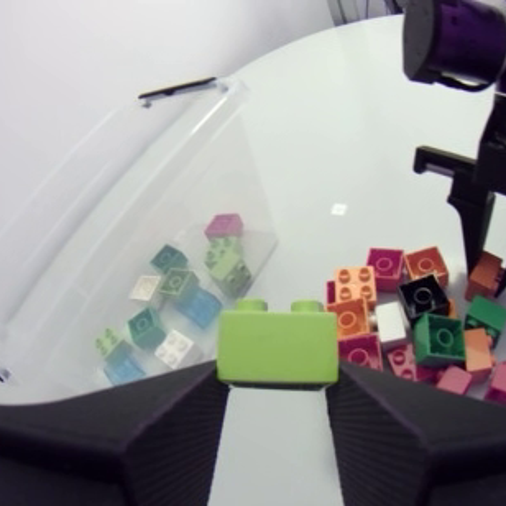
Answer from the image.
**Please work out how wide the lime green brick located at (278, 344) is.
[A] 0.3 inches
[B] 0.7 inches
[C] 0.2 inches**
B

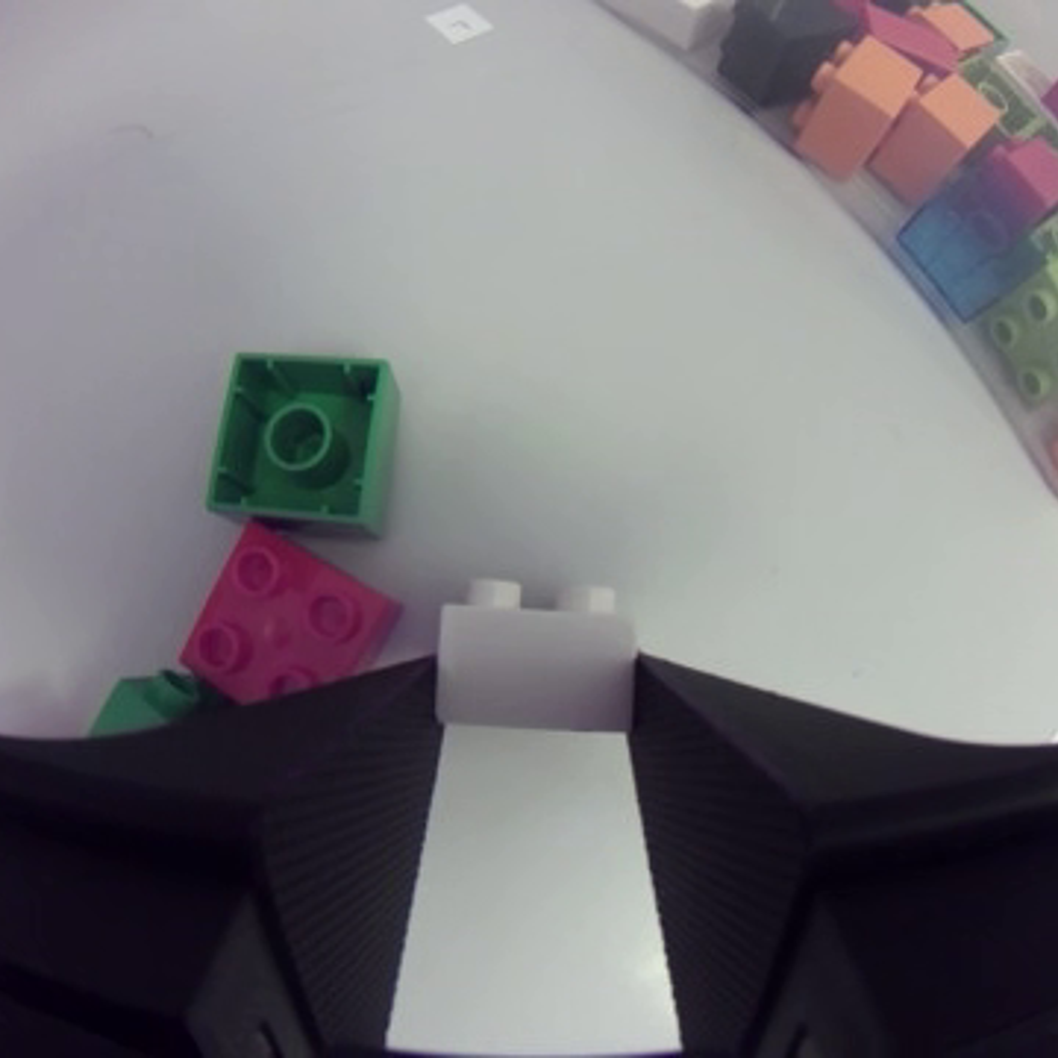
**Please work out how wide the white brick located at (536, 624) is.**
0.7 inches

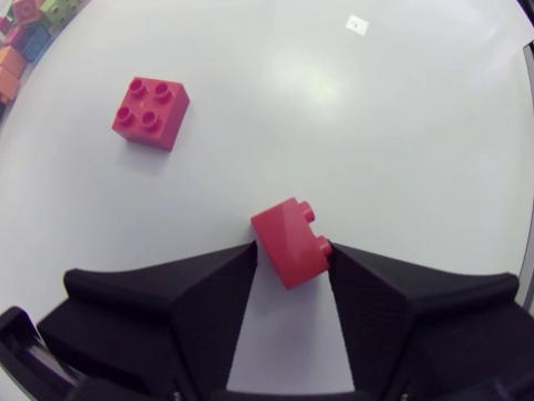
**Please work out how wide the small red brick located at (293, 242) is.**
0.8 inches

